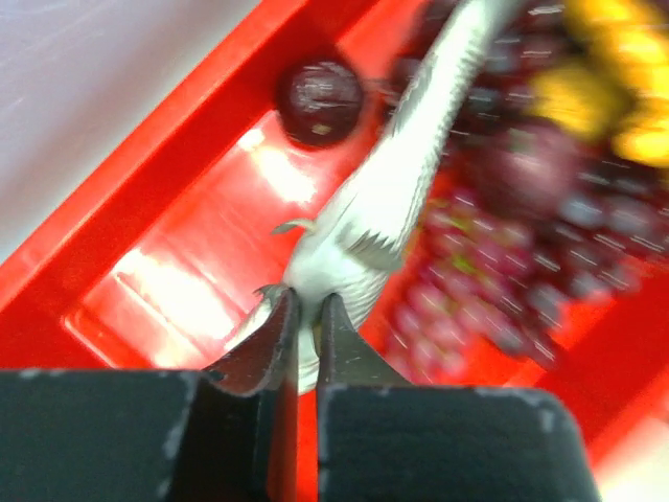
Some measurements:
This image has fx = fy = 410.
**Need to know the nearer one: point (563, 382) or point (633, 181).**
Point (633, 181).

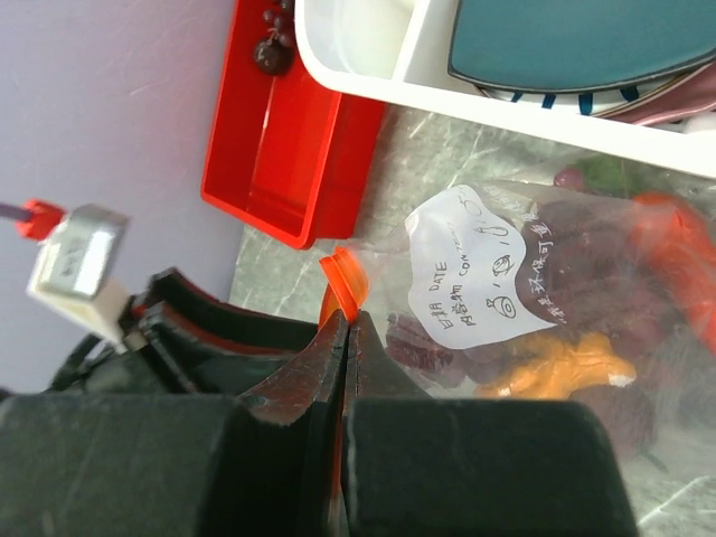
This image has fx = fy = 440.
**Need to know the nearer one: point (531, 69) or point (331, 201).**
Point (531, 69).

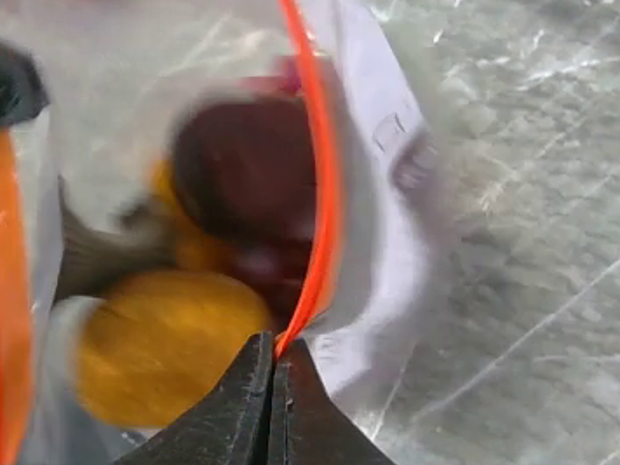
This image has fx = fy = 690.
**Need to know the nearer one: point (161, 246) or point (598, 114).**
Point (161, 246).

